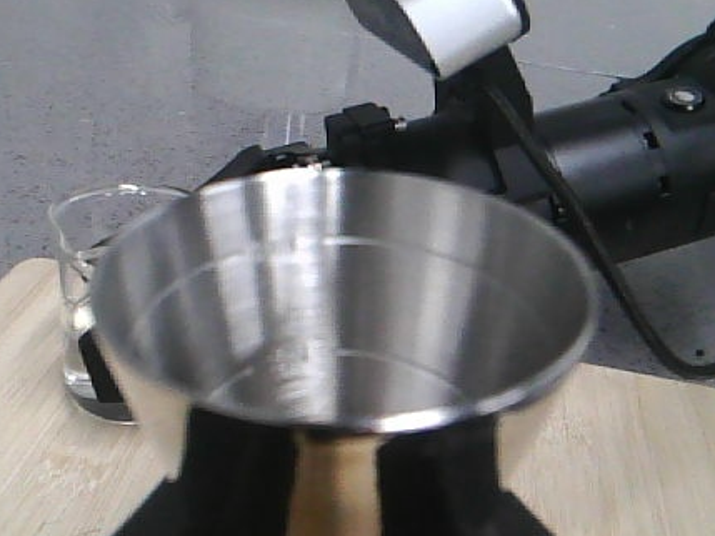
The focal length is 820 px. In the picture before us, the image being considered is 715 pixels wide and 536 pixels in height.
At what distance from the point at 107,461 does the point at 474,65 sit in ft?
0.512

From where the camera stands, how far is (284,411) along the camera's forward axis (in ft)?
0.355

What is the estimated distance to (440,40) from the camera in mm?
212

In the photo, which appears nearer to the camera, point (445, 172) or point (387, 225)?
point (387, 225)

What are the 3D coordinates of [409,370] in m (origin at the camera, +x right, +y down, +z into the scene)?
(0.007, 0.013, 0.106)

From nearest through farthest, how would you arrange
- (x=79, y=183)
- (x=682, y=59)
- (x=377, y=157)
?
(x=377, y=157) < (x=682, y=59) < (x=79, y=183)

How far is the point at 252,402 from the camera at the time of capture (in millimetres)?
106

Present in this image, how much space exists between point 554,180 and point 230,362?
16.5 cm

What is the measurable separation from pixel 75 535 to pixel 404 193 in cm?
15.9

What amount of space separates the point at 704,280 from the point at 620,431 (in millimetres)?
171

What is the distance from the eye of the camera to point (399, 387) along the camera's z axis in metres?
0.107

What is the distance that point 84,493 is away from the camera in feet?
0.739

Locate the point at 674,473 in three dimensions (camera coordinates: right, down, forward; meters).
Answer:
(0.100, 0.065, 0.267)

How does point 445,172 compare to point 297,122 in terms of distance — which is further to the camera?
point 297,122

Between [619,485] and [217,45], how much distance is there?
50.3 centimetres

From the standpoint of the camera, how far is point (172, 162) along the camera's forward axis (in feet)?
1.492

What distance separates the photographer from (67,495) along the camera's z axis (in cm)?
22.4

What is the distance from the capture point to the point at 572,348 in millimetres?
76

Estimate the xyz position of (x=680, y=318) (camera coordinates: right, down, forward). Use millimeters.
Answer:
(148, 23, 384)

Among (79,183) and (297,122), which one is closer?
(79,183)

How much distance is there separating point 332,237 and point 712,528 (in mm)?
198

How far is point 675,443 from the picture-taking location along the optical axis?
0.279 metres

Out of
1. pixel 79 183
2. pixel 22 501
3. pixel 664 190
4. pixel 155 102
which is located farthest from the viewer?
pixel 155 102
